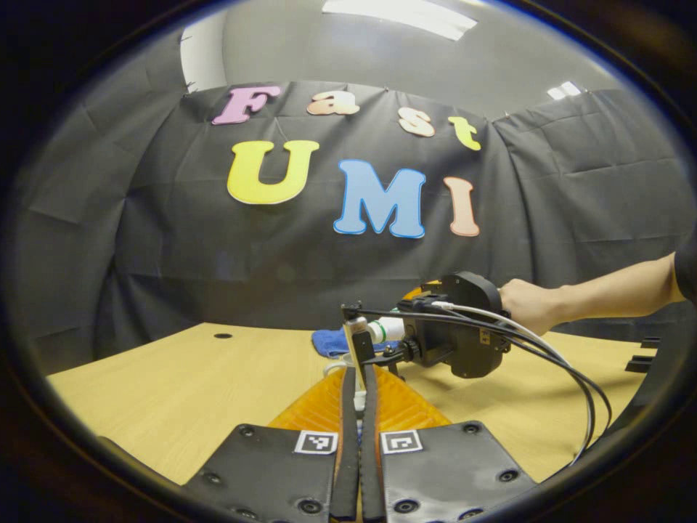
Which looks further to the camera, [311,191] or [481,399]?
[311,191]

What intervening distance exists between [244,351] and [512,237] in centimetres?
115.7

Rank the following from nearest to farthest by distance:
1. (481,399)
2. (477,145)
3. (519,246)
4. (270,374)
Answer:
(481,399) → (270,374) → (519,246) → (477,145)

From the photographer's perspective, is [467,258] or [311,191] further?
[467,258]

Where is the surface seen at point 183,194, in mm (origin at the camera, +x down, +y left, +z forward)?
(-314, 679, 742)

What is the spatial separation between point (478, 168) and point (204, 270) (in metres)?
1.337

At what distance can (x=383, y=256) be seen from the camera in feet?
2.838

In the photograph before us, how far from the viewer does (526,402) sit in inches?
8.85

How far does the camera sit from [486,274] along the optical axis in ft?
3.062

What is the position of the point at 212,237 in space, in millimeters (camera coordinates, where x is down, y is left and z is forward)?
(-102, 510, 767)

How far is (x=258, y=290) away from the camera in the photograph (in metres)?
0.793

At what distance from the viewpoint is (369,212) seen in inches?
33.93

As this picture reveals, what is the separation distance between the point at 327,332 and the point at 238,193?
0.650 meters

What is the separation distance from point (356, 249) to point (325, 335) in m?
0.374

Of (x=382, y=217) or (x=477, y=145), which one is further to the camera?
(x=477, y=145)

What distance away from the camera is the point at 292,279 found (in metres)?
0.814

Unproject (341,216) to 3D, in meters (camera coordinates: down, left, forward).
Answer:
(-0.189, 0.027, 0.845)

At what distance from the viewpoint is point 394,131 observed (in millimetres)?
902

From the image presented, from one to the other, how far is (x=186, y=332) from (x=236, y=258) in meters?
0.354

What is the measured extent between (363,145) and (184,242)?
847mm

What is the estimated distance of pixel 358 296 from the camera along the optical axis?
846 mm

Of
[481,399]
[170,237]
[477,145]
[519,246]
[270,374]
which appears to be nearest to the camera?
[481,399]

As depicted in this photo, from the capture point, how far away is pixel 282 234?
81.1 cm
